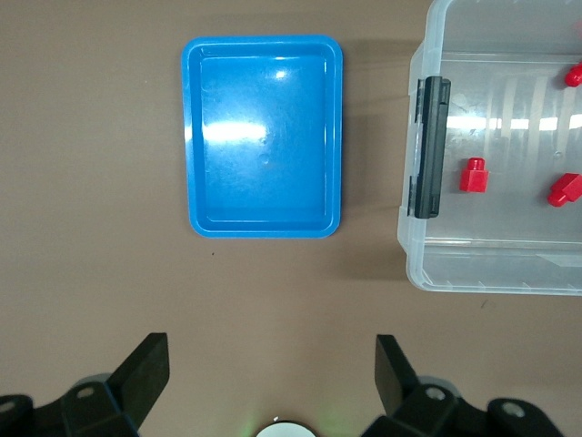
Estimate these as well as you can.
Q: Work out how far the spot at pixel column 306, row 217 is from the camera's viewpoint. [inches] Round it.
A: about 25 in
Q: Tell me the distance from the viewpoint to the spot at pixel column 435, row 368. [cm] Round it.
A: about 69 cm
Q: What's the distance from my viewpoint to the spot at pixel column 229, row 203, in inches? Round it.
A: about 25 in
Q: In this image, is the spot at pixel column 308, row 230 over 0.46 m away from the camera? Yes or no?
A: yes
